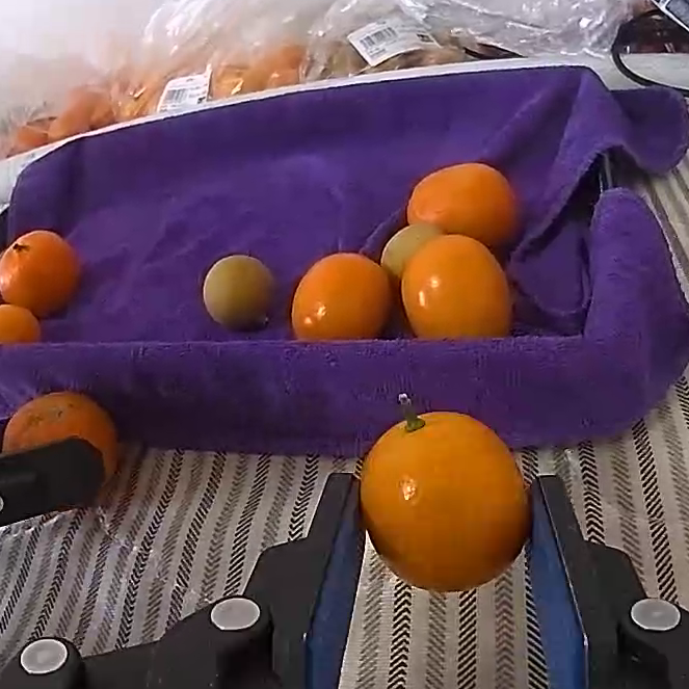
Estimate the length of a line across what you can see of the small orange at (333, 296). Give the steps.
Physical span ≈ 3.1 cm
Edges: (293, 296), (391, 296)
Span in pixels = 391 - 293 = 98 px
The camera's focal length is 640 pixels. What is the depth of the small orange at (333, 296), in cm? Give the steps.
Distance = focal length · physical span / span in pixels = 640 · 3.1 / 98 = 20.2 cm
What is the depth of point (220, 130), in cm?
34.3
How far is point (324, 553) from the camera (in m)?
0.09
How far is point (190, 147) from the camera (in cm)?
34.7
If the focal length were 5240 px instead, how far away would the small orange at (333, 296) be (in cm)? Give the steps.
Distance = focal length · physical span / span in pixels = 5240 · 3.1 / 98 = 165.8 cm
